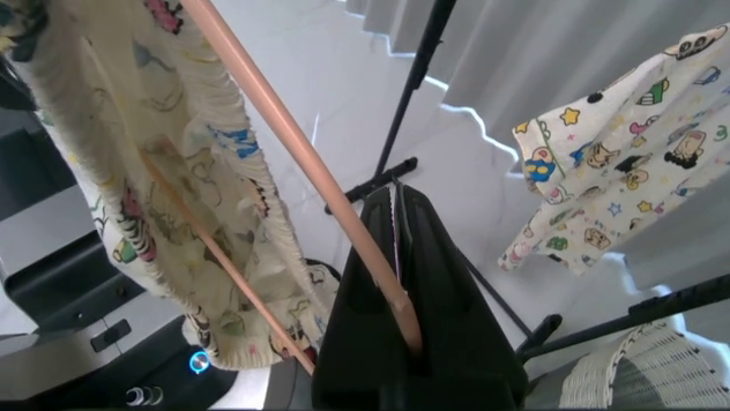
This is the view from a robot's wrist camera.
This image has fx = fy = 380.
Q1. How far into the scene is the spot at 601,22, counting from the camera?
A) 28.7 inches
B) 98.1 inches
C) 43.2 inches
D) 65.1 inches
A1. C

Q2. From where this photo was taken, how far away is the spot at 270,60?
A) 108.9 inches
B) 63.0 inches
A2. B

Q3. nearer the camera? the spot at 571,229 or the spot at 437,182
A) the spot at 571,229
B) the spot at 437,182
A3. A

Q4. What depth does the camera see the spot at 710,270 at?
A) 91.4 inches
B) 22.3 inches
C) 45.1 inches
D) 11.0 inches
A4. C

Q5. Report the depth value at the spot at 57,341.
A) 10.6 inches
B) 3.0 inches
C) 5.6 inches
A5. A

Q6. what depth is the spot at 563,36 at
A) 271.8 inches
B) 84.5 inches
C) 151.6 inches
D) 47.1 inches
A6. D

Q7. Using depth, how far is the spot at 710,270 from the spot at 57,341?
A) 36.1 inches
B) 61.8 inches
C) 105.8 inches
A7. B

